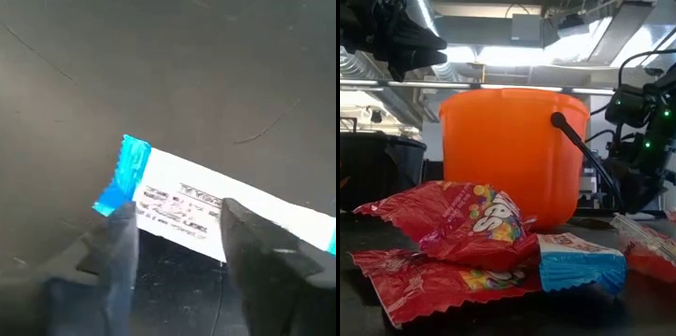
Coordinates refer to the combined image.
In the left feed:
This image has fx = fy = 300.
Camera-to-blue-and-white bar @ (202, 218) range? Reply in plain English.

That's 11.2cm.

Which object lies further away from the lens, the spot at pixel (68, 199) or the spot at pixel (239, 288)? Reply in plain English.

The spot at pixel (68, 199) sits farther back.

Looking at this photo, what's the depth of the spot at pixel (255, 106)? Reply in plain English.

12.3cm or so.

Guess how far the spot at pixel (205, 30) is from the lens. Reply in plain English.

It's about 12.6cm away.

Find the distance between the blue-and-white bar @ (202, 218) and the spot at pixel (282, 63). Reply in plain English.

Roughly 7.2cm.

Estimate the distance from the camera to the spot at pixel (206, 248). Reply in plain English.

Approximately 11.3cm.

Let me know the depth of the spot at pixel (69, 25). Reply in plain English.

The spot at pixel (69, 25) sits about 12.6cm away.

